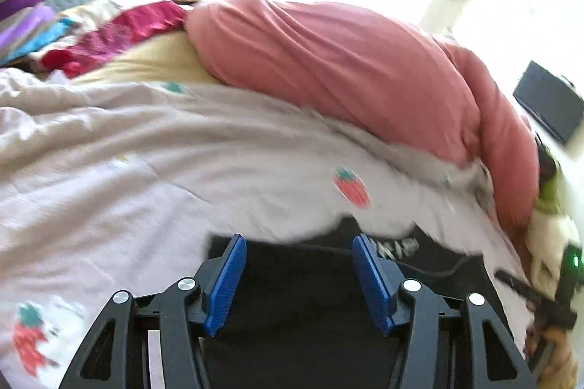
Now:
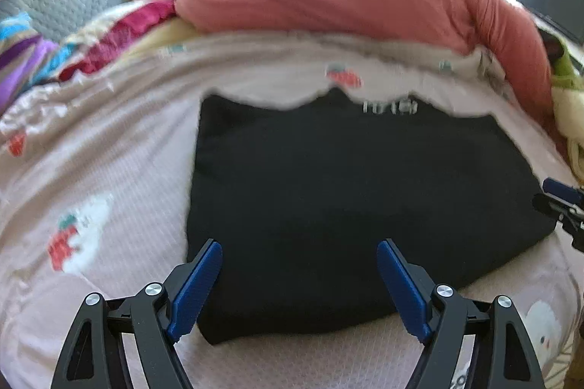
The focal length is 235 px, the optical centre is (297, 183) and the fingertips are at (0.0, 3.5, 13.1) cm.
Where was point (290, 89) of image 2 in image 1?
[298, 201]
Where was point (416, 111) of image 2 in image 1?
[417, 251]
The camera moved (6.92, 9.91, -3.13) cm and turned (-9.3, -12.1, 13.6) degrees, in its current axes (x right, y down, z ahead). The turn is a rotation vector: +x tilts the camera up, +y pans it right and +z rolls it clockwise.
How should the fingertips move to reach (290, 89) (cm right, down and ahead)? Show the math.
Same point in image 1: (298, 201)
Lens distortion: too large to triangulate
Depth by eye ≈ 30.6 cm
Right of the camera ≈ -1.0 cm
Down from the camera ≈ -13.0 cm
From the fingertips = (right, down, depth) − fingertips = (-1.0, -13.0, 30.6) − (0.0, 3.5, 13.1) = (-1.0, -16.5, 17.5) cm
Between the fingers? no
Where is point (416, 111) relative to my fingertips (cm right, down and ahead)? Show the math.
Same point in image 1: (417, 251)
Lens distortion: significant, but it mostly cancels in the depth
Without the rotation = (417, 251) rotated by (9.3, 12.1, -13.6) degrees = (494, 179)
Parallax in x = 494 − 416 = 78 px
Pixels from centre = 494 − 297 = 197 px
Depth = (focal length × move right − pixels from centre × move ahead) ÷ parallax = (235 × 6.92 − 197 × (-3.13)) ÷ 78 = (1626.2 − (-616.61)) ÷ 78 = 2242.81 ÷ 78 = 28.8 cm
Right of the camera ≈ 16.7 cm
Down from the camera ≈ -10.2 cm
From the fingertips = (right, down, depth) − fingertips = (16.7, -10.2, 28.8) − (0.0, 3.5, 13.1) = (16.7, -13.7, 15.7) cm
Between the fingers? no
